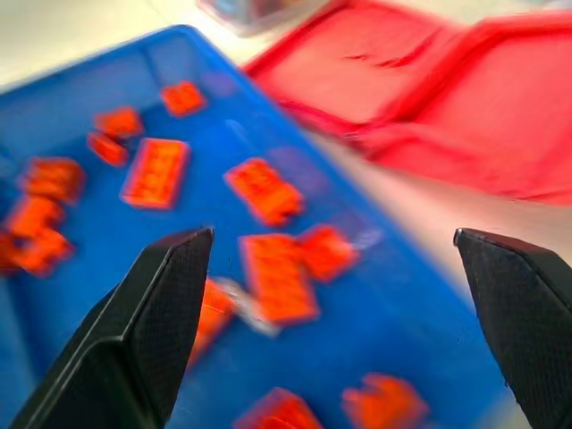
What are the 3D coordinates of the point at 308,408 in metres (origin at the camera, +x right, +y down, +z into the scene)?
(0.014, 0.103, 0.183)

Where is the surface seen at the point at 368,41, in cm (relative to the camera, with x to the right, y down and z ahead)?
(8.5, -17.0, 34.5)

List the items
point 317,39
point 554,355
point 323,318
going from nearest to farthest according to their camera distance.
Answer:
point 554,355 < point 323,318 < point 317,39

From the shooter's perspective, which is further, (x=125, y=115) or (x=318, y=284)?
(x=125, y=115)

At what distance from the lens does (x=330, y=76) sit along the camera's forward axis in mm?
319

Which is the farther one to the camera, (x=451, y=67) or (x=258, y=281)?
(x=451, y=67)

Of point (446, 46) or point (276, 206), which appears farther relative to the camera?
point (446, 46)

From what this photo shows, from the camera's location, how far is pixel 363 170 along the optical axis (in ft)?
0.92

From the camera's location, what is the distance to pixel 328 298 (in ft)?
0.73

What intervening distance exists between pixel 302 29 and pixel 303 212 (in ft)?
0.75

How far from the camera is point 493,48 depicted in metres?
0.33

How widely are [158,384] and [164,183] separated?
229mm

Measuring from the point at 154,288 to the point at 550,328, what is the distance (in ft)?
0.24

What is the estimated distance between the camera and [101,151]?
11.81 inches

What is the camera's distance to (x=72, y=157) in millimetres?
303

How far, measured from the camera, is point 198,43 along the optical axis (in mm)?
306

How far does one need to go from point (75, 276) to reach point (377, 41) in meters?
0.33

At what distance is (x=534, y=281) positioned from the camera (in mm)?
68

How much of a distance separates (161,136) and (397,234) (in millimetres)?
226

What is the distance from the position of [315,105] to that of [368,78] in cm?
5.6

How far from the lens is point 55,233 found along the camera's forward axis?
10.09 inches

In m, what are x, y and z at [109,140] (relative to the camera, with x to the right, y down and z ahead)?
(-0.152, -0.064, 0.305)

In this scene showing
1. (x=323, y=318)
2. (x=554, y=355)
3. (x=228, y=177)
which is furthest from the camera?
(x=228, y=177)
